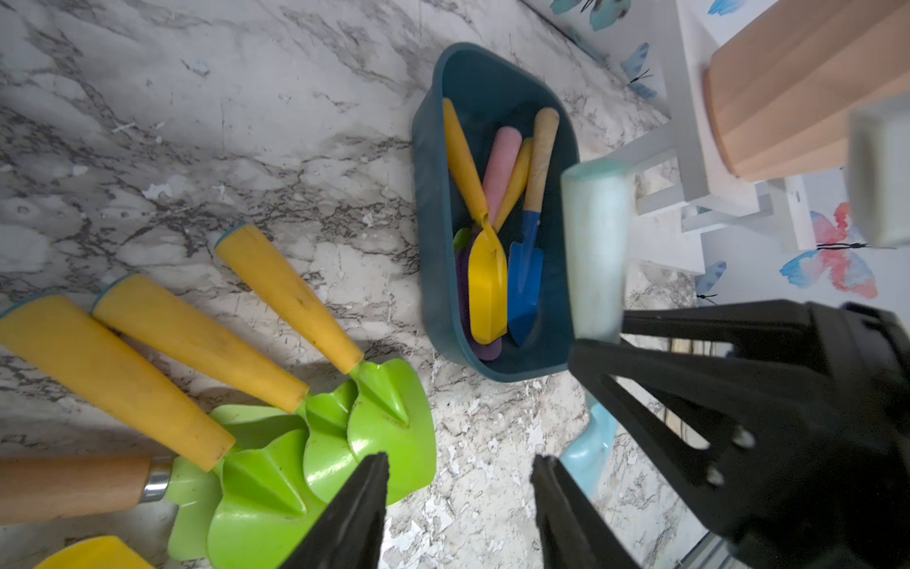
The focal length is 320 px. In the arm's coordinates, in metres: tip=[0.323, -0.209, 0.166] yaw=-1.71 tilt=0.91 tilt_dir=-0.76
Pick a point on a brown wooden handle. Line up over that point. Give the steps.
Brown wooden handle: at (96, 490)
Spot straight below the gripper: (335, 419)
Gap right in the image ≈ -0.097 m
Gap up in the image ≈ -0.020 m
Image right, in the arm's axes = (cos(yaw), sin(yaw)) = (cos(-1.71), sin(-1.71)) = (-0.139, -0.990)
Image up, in the arm's axes = (-sin(yaw), cos(yaw)) = (0.990, -0.139)
Move = gap right × image right + gap up × image up = -0.097 × (-0.139, -0.990) + (-0.020) × (0.990, -0.139) = (-0.006, 0.099) m
Target = tip + move = (0.323, -0.209) + (-0.006, 0.099) = (0.317, -0.110) m
Distance to move = √((-0.006)² + 0.099²) = 0.099 m
Lined up to begin with (within 0.02 m)? 0.099 ≥ 0.02, so no
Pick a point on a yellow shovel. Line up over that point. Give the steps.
Yellow shovel: at (488, 269)
Spot straight below the gripper: (335, 419)
Gap right in the image ≈ 0.107 m
Gap up in the image ≈ 0.102 m
Image right, in the arm's axes = (cos(yaw), sin(yaw)) = (cos(-1.71), sin(-1.71)) = (-0.139, -0.990)
Image up, in the arm's axes = (-sin(yaw), cos(yaw)) = (0.990, -0.139)
Move = gap right × image right + gap up × image up = 0.107 × (-0.139, -0.990) + 0.102 × (0.990, -0.139) = (0.086, -0.120) m
Target = tip + move = (0.323, -0.209) + (0.086, -0.120) = (0.409, -0.329) m
Distance to move = √(0.086² + (-0.120)²) = 0.148 m
Lined up to begin with (within 0.02 m)? 0.148 ≥ 0.02, so no
